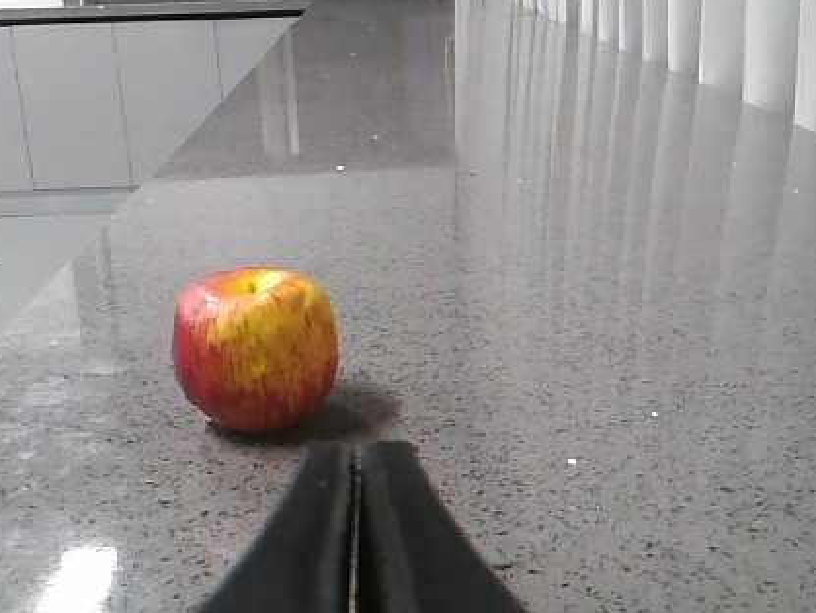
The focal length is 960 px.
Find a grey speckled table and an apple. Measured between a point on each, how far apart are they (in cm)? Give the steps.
Grey speckled table: pixel (674, 422), depth ≈ 41.4 cm
Apple: pixel (254, 346), depth ≈ 39.2 cm
Difference across the image ≈ 18.1 cm
Depth difference = 41.4 − 39.2 = 2.2 cm
Distance = √(difference across the image² + depth difference²) = √(18.1² + 2.2²) = 18.2 cm
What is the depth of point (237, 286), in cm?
42.0
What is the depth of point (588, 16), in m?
1.948
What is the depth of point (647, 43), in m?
1.570
